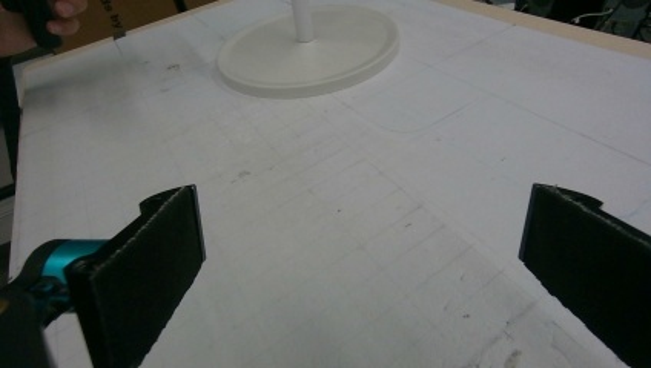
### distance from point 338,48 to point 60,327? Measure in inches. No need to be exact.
Looks like 13 in.

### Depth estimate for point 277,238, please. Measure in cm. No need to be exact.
Depth: 20 cm.

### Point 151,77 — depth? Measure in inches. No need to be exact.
16 in.

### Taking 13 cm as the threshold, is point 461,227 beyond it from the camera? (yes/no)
Yes.

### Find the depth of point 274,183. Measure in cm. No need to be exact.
Estimated at 24 cm.

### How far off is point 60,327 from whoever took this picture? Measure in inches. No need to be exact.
Looks like 7 in.

